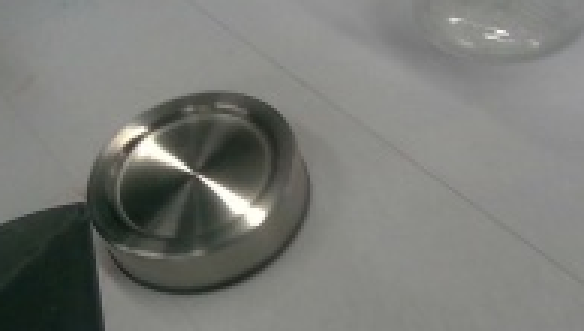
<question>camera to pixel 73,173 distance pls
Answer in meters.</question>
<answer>0.259 m</answer>
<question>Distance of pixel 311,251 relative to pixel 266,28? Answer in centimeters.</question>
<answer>12.2 cm</answer>
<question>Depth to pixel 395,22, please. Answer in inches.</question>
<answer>11.1 in</answer>
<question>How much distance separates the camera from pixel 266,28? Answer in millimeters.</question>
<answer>295 mm</answer>
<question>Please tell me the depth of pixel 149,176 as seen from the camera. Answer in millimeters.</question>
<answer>226 mm</answer>
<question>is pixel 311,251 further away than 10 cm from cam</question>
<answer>yes</answer>
